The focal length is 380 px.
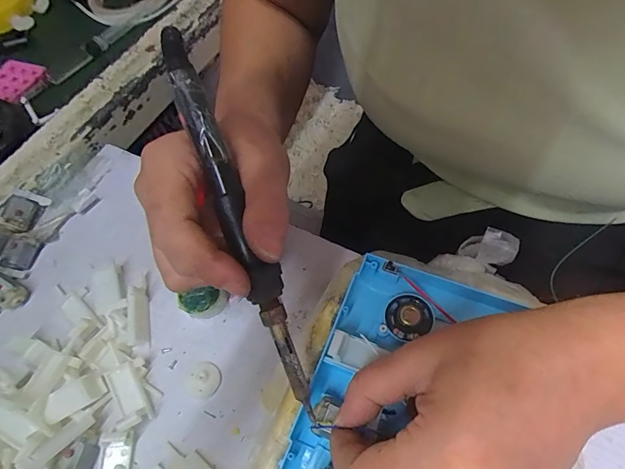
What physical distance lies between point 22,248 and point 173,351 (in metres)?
0.154

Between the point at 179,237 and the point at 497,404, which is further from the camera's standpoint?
the point at 179,237

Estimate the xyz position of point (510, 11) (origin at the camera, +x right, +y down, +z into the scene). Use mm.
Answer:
(90, -99, 179)

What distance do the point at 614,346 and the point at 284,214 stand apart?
0.149 meters

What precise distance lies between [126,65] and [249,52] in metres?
0.180

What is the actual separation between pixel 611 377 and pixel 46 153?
1.415 ft

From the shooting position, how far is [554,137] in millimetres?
200

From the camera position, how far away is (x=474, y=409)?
0.131 meters

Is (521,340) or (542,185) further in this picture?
(542,185)

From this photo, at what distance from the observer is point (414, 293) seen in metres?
0.238

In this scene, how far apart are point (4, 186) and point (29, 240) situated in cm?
7.3

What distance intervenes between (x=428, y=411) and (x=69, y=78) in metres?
0.483

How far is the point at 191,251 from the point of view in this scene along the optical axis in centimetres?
16.6

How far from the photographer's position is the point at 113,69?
41.5 centimetres

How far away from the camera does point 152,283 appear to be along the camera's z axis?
0.987 feet

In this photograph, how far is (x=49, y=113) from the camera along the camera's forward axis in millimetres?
395

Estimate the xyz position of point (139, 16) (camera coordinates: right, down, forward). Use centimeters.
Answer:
(-19.8, -24.7, 47.0)

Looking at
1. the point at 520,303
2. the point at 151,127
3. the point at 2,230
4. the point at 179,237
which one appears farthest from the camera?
the point at 151,127

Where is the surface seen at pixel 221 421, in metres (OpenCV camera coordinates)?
(-0.059, 0.124, 0.243)

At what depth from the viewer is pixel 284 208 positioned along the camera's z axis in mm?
184

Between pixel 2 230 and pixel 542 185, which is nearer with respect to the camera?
pixel 542 185

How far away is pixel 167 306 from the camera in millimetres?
290

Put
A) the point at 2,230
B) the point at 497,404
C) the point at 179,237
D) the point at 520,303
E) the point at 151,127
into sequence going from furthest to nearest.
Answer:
the point at 151,127 > the point at 2,230 > the point at 520,303 > the point at 179,237 > the point at 497,404
